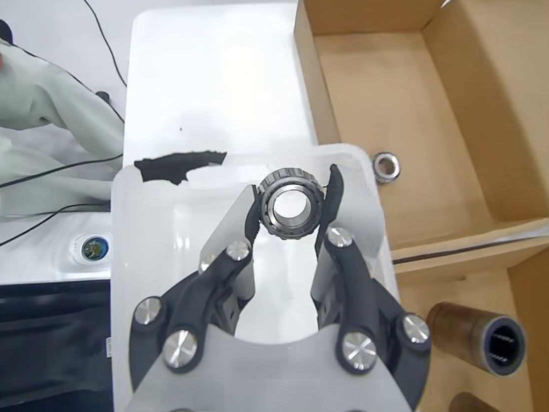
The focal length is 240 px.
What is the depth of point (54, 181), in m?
0.451
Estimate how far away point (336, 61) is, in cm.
32.1
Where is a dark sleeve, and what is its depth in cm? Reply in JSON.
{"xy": [473, 336], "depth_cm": 18.5}
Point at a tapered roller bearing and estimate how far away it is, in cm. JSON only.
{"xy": [291, 231], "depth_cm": 12.6}
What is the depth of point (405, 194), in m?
0.277
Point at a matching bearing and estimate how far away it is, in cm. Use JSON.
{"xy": [386, 165], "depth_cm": 27.7}
